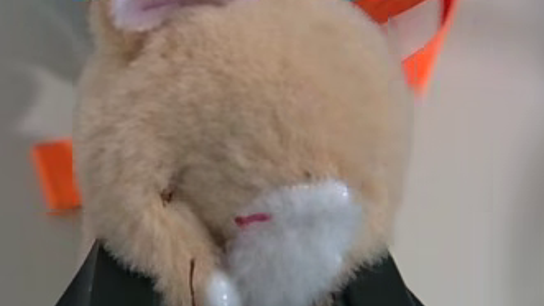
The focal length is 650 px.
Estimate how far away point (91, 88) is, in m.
0.081
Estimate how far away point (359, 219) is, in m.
0.070
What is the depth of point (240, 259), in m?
0.071
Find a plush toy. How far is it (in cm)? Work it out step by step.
Pixel: (234, 170)
Endpoints: (84, 227), (360, 265)
Size in pixels = sqrt((360 - 84)^2 + (265 - 227)^2) = 279 px
True size ≈ 3.2 cm
Distance from the camera = focal length * true size / size in pixels = 650 * 3.2 / 279 = 7.5 cm
